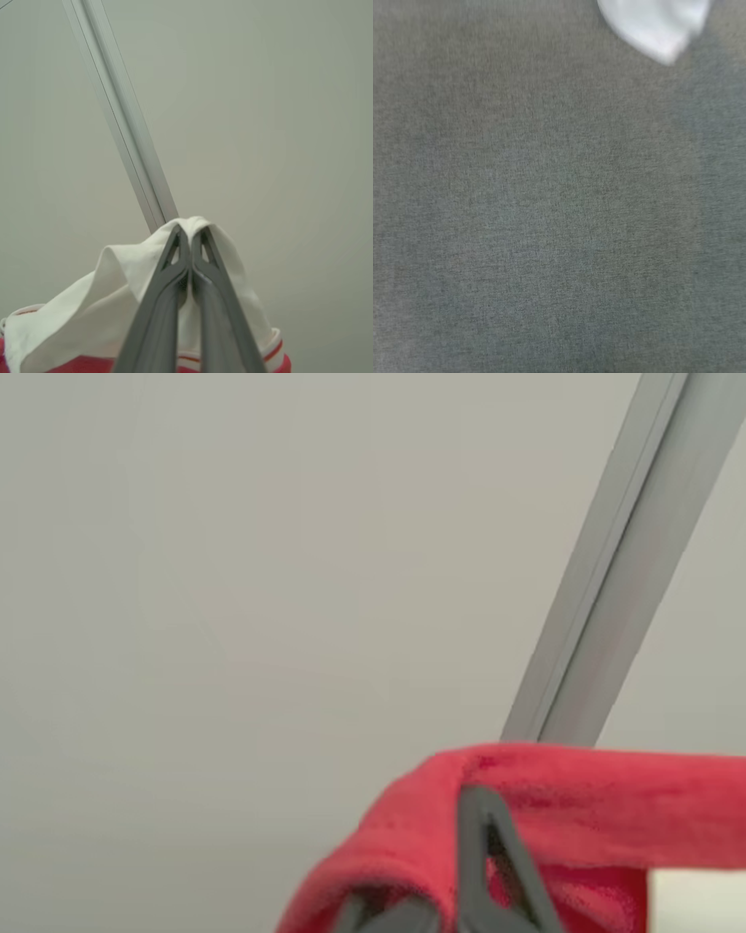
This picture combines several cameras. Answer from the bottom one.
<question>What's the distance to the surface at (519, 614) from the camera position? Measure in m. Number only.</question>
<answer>0.416</answer>
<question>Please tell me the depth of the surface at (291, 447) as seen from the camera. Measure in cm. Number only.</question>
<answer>35.8</answer>
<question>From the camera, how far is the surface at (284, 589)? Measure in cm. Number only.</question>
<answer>38.9</answer>
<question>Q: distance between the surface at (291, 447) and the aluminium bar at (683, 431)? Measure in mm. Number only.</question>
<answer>189</answer>
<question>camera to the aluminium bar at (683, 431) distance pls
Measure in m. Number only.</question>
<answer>0.384</answer>
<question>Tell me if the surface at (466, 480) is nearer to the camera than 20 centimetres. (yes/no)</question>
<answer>No.</answer>
